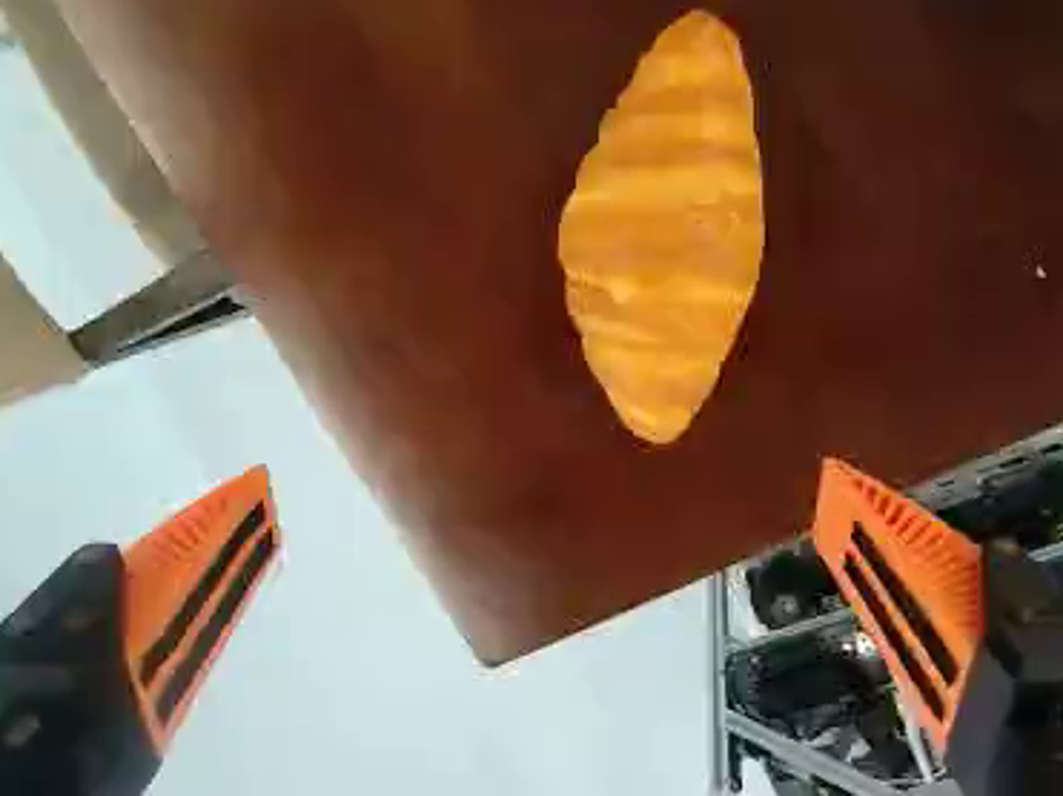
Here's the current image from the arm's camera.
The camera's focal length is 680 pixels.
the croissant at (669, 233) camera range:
8.4 inches
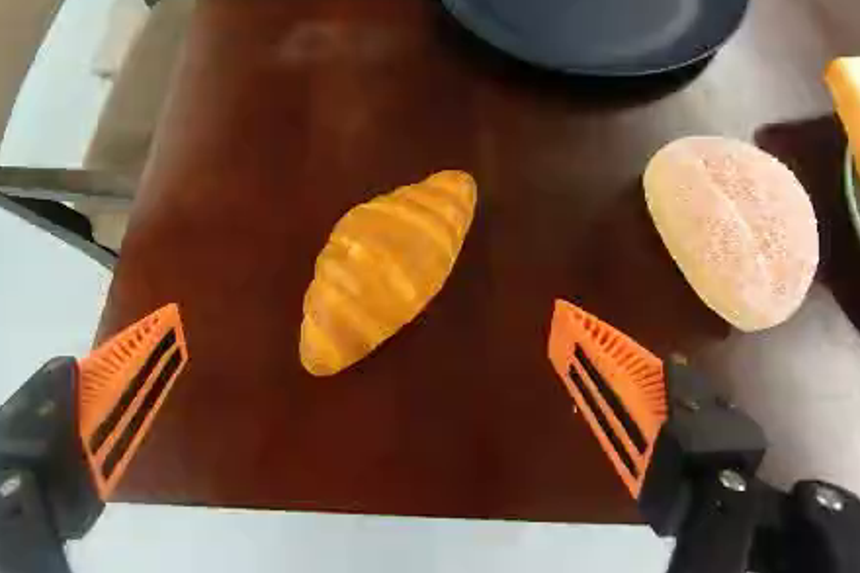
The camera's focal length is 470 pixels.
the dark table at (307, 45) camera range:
14.6 inches
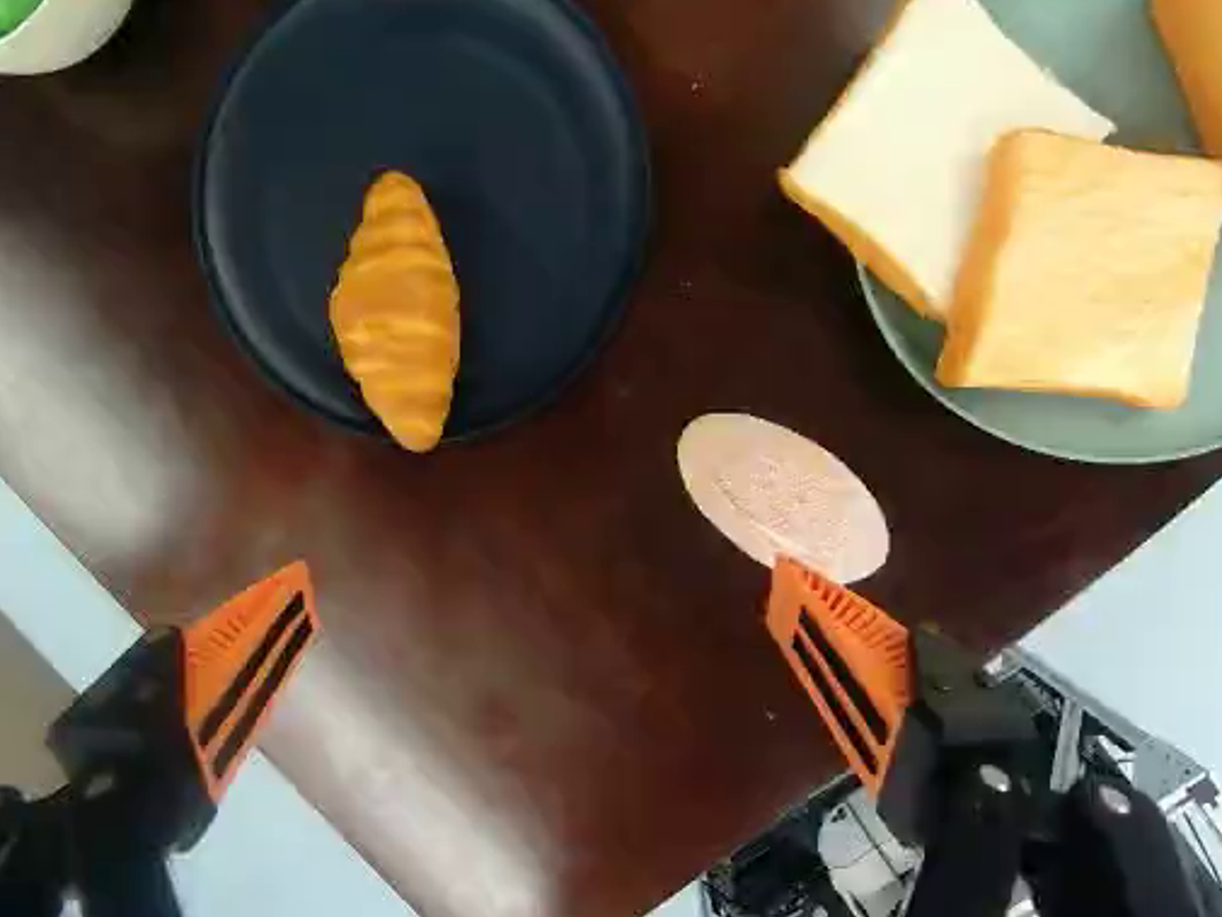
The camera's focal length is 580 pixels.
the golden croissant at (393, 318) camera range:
11.3 inches
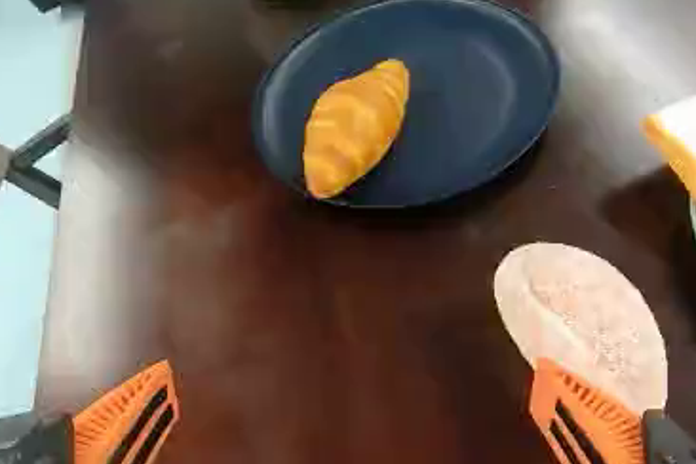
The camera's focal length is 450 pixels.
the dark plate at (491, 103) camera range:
14.6 inches
